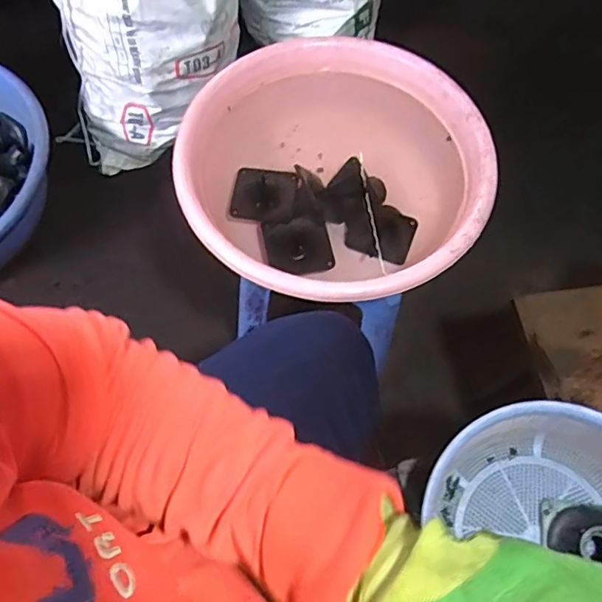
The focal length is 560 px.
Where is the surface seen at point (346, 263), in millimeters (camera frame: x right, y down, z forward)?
(68, -56, 833)

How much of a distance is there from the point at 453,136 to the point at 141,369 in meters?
0.67

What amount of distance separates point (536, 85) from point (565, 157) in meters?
0.25

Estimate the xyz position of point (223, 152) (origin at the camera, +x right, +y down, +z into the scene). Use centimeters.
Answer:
(-11.6, -22.1, 82.9)

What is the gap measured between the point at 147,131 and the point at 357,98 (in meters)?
0.71

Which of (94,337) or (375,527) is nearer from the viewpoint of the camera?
(375,527)

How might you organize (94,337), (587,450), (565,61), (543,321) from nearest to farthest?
(94,337) < (587,450) < (543,321) < (565,61)

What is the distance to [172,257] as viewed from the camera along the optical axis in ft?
3.46

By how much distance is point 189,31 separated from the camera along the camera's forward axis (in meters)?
1.19

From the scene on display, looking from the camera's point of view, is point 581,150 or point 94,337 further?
point 581,150

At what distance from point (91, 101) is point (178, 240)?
20.58 inches

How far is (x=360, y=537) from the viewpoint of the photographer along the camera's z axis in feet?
0.81

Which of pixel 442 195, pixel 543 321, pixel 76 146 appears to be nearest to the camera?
pixel 543 321

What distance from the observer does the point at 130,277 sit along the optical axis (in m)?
1.03

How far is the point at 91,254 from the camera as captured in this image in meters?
1.16

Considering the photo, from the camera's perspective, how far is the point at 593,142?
1602 millimetres

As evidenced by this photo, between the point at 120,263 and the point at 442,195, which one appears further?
the point at 120,263

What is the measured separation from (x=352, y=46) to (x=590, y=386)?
2.000 ft

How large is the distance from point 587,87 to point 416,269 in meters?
1.30

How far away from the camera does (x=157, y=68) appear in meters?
1.23

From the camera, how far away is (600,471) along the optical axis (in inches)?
24.85

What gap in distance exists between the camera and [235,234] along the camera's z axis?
32.33 inches

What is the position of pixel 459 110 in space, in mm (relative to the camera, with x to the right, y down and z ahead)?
(233, -281, 822)
